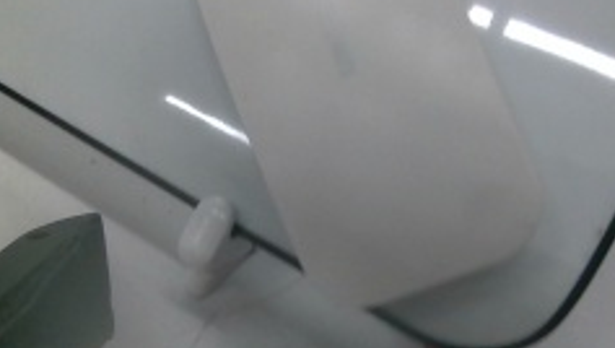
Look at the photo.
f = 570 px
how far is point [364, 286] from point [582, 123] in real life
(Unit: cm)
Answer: It's about 7.1 centimetres.
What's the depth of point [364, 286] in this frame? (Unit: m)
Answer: The camera is 0.149 metres from point [364, 286].
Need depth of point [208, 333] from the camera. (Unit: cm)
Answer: Maybe 17.6 centimetres.
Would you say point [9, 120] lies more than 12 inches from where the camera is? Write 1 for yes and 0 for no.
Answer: 0
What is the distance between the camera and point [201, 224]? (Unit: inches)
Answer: Around 6.6 inches.
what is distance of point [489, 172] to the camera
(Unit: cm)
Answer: Maybe 13.9 centimetres.
